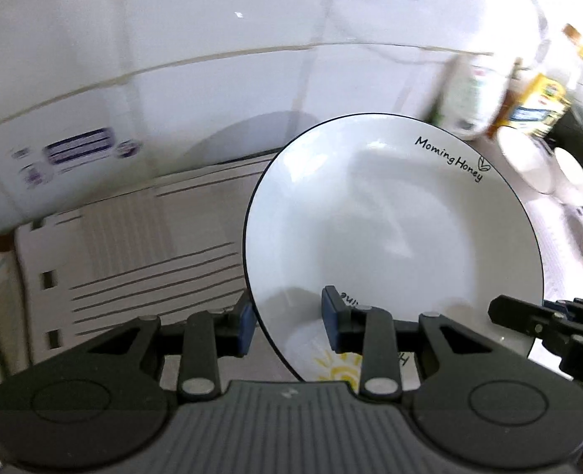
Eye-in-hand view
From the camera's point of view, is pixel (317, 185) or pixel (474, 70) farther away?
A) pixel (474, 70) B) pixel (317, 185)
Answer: A
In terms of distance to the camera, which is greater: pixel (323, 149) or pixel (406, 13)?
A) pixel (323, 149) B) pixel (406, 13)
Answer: B
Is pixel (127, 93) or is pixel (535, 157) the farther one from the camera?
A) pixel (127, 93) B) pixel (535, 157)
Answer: B
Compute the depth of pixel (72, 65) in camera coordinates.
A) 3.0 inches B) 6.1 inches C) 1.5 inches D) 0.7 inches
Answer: B
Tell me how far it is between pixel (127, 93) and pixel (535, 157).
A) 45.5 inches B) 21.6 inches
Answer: B
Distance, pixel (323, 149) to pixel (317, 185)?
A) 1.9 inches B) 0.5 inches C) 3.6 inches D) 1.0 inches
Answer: D
